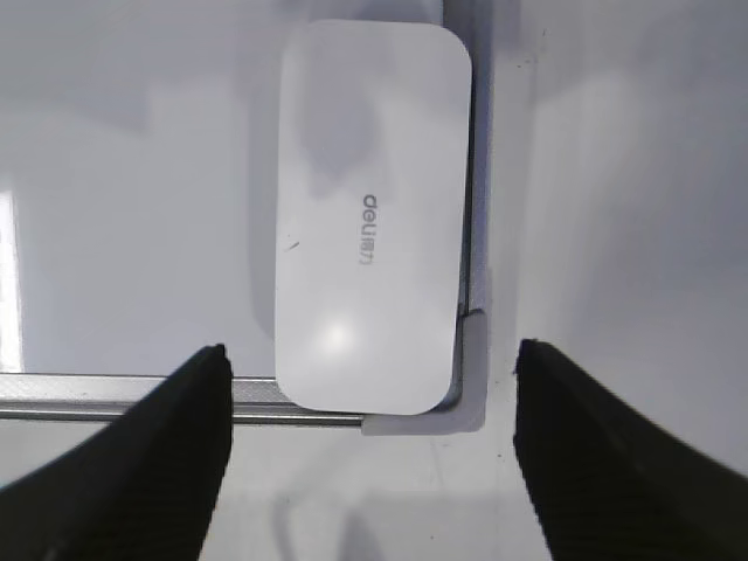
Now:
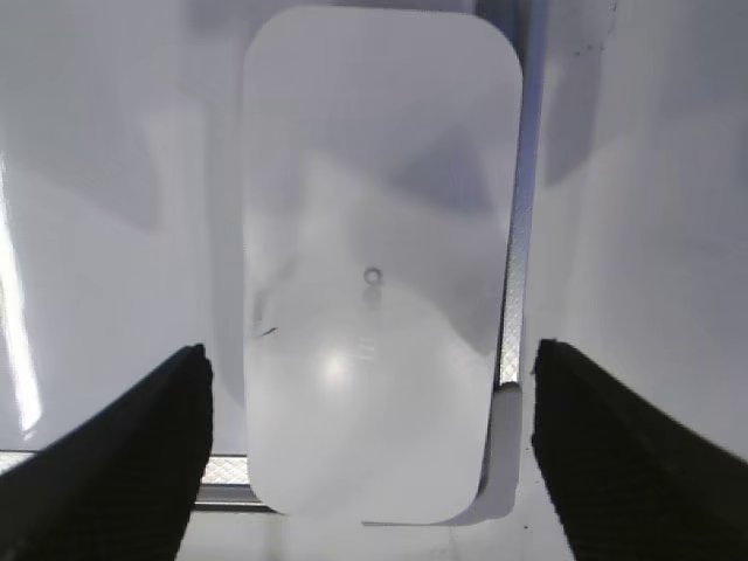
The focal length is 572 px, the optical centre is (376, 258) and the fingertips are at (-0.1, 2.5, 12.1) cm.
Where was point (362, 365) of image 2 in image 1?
[362, 272]
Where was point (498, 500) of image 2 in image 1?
[471, 412]
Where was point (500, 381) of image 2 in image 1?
[469, 307]
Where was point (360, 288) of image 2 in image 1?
[360, 209]
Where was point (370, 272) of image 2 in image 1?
[368, 197]
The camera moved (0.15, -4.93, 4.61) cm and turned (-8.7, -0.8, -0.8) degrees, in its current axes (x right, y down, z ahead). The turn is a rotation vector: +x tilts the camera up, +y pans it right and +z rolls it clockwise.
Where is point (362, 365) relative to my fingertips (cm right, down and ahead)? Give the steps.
Same point in image 1: (362, 272)
Lens distortion: small
Without the rotation = (362, 272) rotated by (8.7, 0.8, 0.8) degrees = (370, 185)
Shift in y = 185 − 365 = -180 px
Pixels from centre = 185 − 258 = -73 px
Depth = (focal length × move down − pixels from centre × move ahead) / shift = (572 × (-4.93) − (-73) × 4.61) / (-180) = (-2819.96 − (-336.53)) / (-180) = -2483.43 / (-180) = 13.8 cm
Right of the camera = (x − centre x) × depth / focal length = (362 − 376) × 13.8 / 572 = -0.3 cm
Down from the camera = (y − centre y) × depth / focal length = (365 − 258) × 13.8 / 572 = 2.6 cm
From the fingertips = (right, down, depth) − fingertips = (-0.3, 2.6, 13.8) − (-0.1, 2.5, 12.1) = (-0.2, 0.1, 1.7) cm
Between the fingers? no
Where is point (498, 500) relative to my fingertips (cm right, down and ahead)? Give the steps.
Same point in image 1: (471, 412)
Lens distortion: small
Without the rotation = (471, 412) rotated by (8.7, 0.8, 0.8) degrees = (475, 323)
Shift in y = 323 − 500 = -177 px
Pixels from centre = 323 − 258 = 65 px
Depth = (focal length × move down − pixels from centre × move ahead) / shift = (572 × (-4.93) − 65 × 4.61) / (-177) = (-2819.96 − 299.65) / (-177) = -3119.61 / (-177) = 17.6 cm
Right of the camera = (x − centre x) × depth / focal length = (498 − 376) × 17.6 / 572 = 3.8 cm
Down from the camera = (y − centre y) × depth / focal length = (500 − 258) × 17.6 / 572 = 7.4 cm
From the fingertips = (right, down, depth) − fingertips = (3.8, 7.4, 17.6) − (-0.1, 2.5, 12.1) = (3.9, 4.9, 5.5) cm
Between the fingers? no
